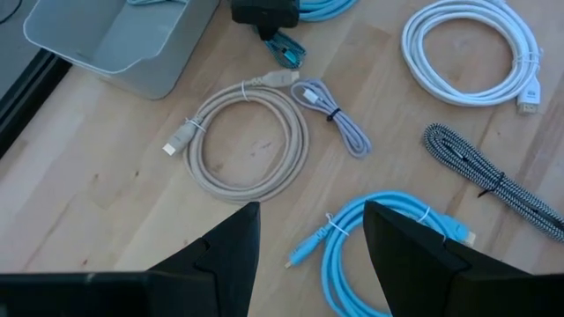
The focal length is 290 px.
> What's the offset between my fingertips and the grey bin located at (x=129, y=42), per axis of my own frame?
a. left by 21.6 cm, up by 7.6 cm, forward by 30.9 cm
b. right by 21.6 cm, up by 7.6 cm, forward by 30.9 cm
c. right by 21.6 cm, down by 7.6 cm, forward by 30.9 cm
d. left by 21.6 cm, down by 7.6 cm, forward by 30.9 cm
a. left by 21.6 cm, up by 7.6 cm, forward by 30.9 cm
> Lateral offset direction of the white connector located at (x=530, y=96) relative to the TCP: left or right?
a. left
b. right
b. right
> How far past the fingertips, in the pointing direction, is the white connector located at (x=530, y=96)?
a. 21.7 cm
b. 10.2 cm
a. 21.7 cm
